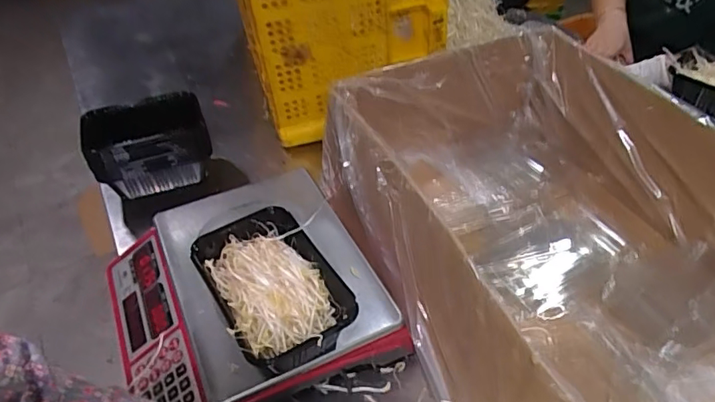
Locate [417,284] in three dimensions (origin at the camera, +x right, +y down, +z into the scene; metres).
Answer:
(0.071, 0.097, 0.603)

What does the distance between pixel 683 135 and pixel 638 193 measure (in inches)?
5.18

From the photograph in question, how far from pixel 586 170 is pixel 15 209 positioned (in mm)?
2014

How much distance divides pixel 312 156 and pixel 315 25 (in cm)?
23.1

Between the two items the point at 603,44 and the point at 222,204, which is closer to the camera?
the point at 222,204

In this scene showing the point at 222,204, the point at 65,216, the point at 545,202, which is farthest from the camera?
the point at 65,216

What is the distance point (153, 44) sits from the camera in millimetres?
1282

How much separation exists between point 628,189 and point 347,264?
507 mm

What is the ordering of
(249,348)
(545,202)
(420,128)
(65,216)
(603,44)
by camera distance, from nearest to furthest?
1. (249,348)
2. (545,202)
3. (420,128)
4. (603,44)
5. (65,216)

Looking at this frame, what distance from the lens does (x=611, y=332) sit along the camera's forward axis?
657 millimetres

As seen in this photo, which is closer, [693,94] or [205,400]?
[205,400]

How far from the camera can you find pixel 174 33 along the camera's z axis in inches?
52.94

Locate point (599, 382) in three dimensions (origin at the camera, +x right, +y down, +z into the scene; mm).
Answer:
(288, 216, 617)

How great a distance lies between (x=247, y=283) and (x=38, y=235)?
1705mm

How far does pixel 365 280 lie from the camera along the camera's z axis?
0.611m

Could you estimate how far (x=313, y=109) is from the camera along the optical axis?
922 mm

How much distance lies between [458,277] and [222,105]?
0.708 m

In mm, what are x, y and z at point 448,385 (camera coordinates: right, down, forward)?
(103, 209, 585)

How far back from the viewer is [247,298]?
519mm

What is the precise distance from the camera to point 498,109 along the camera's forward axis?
0.939 metres

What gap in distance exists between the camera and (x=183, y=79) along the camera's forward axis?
112.4cm

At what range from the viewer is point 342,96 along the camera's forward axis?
2.372ft

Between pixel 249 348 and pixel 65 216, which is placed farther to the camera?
pixel 65 216
